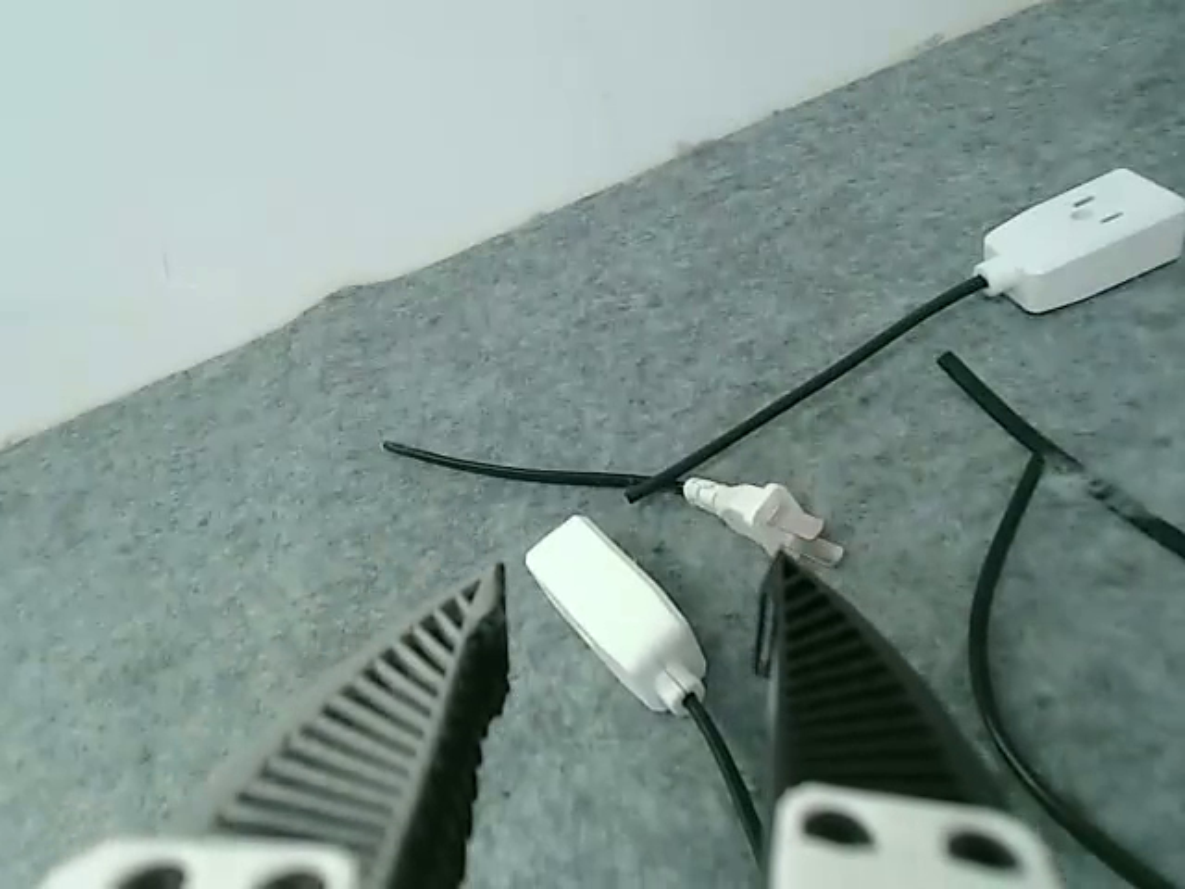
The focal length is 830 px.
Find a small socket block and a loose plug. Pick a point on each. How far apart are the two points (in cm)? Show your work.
Small socket block: pixel (613, 613), depth ≈ 20.4 cm
Loose plug: pixel (761, 515), depth ≈ 22.0 cm
Gap across the image ≈ 4.6 cm
Depth gap = 22.0 − 20.4 = 1.6 cm
Straight-line distance = √(gap across the image² + depth gap²) = √(4.6² + 1.6²) = 4.9 cm
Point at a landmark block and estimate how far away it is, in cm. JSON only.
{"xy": [1091, 239], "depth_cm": 24.4}
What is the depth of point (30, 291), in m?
0.396
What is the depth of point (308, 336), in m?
0.410
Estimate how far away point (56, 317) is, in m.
0.406
